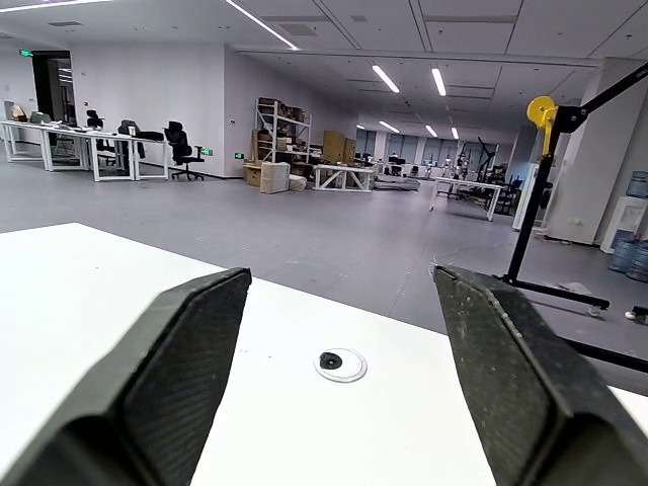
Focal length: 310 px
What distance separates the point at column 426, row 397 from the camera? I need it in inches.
12.3 inches
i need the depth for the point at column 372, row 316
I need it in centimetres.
45.3 centimetres
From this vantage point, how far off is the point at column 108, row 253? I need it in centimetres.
55.0 centimetres
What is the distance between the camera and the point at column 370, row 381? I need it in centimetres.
32.4 centimetres
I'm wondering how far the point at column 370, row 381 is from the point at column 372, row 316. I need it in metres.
0.137 metres
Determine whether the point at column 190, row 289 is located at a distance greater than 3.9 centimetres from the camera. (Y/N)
Y
